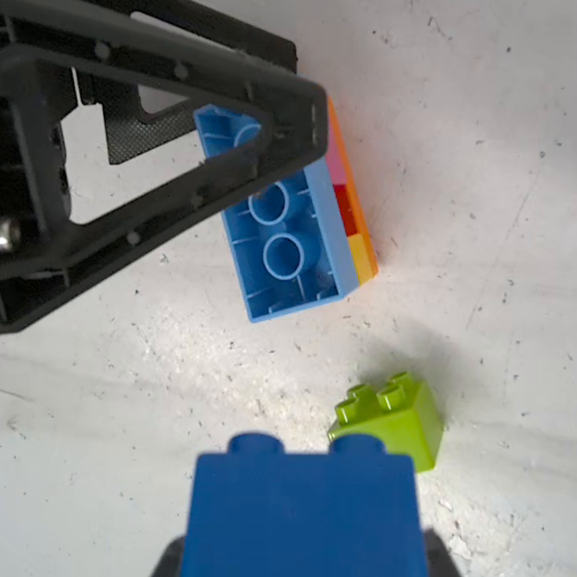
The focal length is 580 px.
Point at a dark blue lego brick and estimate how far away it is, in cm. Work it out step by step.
Location: (303, 566)
Edges: (184, 540), (424, 555)
Apparent span = sqrt((424 - 184)**2 + (555 - 540)**2) = 240 px
Real span ~ 3.1 cm
Depth = focal length * real span / apparent span = 580 * 3.1 / 240 = 7.5 cm
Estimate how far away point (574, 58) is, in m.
0.190
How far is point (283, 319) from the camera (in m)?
0.232
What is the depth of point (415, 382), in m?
0.209
